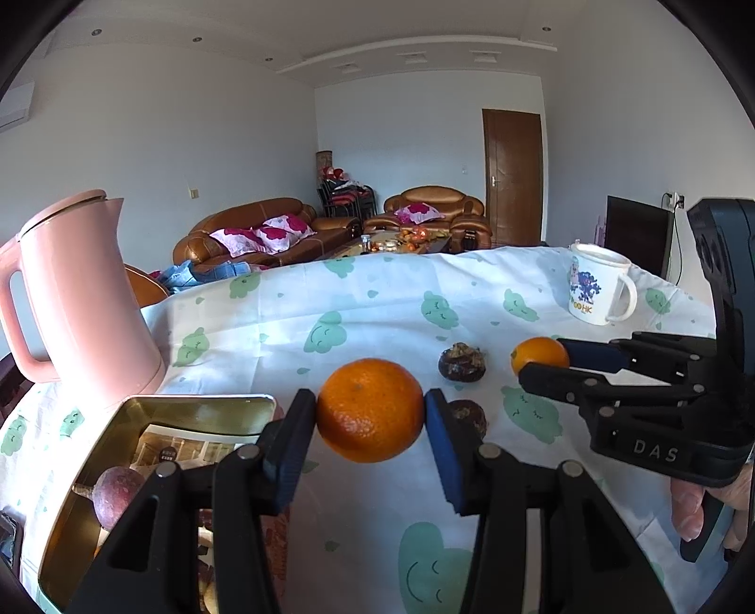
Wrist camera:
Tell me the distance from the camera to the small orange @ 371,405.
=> 106 millimetres
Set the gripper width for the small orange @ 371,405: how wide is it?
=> 43 millimetres
